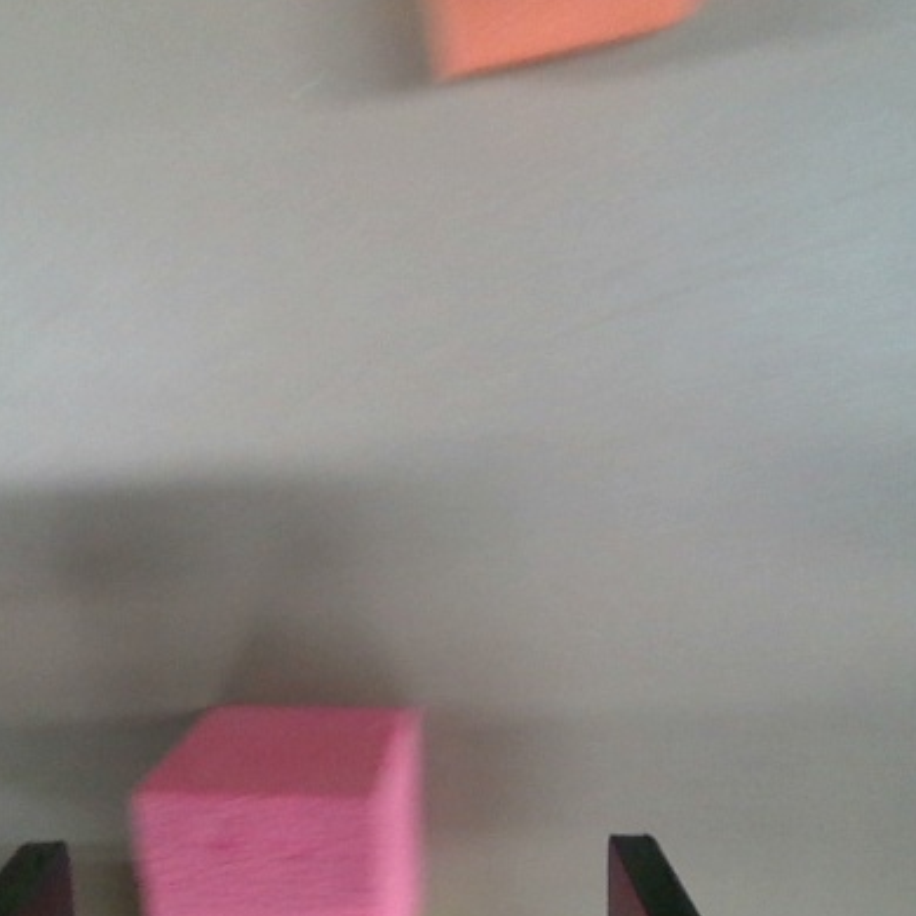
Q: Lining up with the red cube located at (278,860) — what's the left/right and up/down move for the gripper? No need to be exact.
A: left by 17 millimeters, down by 24 millimeters
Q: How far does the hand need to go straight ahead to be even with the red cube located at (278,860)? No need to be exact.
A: about 45 millimeters
